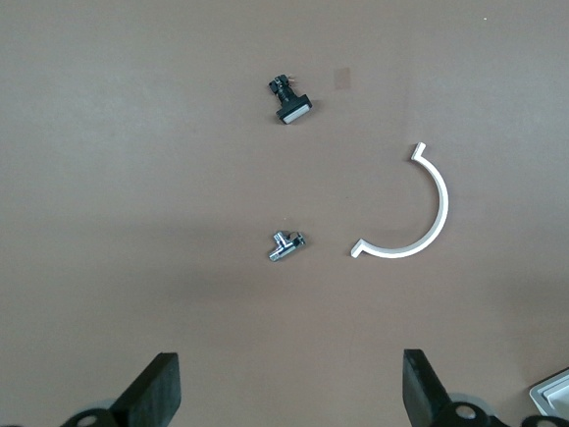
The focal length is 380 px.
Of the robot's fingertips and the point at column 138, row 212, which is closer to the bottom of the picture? the robot's fingertips
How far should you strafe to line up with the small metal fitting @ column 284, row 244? 1.5 in left
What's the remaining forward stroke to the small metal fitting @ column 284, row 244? approximately 16.2 in
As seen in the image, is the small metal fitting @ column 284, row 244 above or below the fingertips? above
